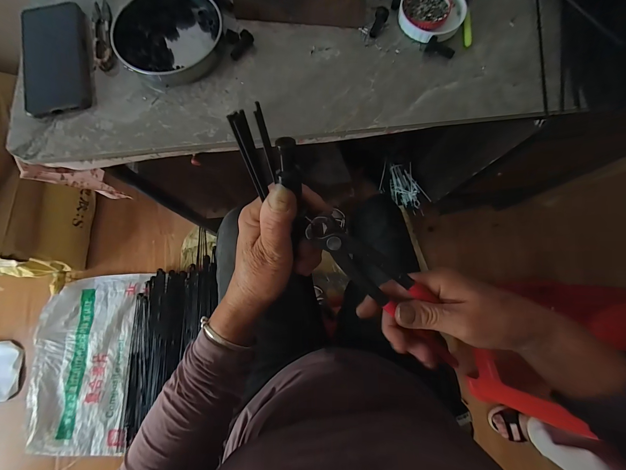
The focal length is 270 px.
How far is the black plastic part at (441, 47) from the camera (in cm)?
36.4
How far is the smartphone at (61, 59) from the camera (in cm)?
36.0
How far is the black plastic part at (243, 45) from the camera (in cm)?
36.5
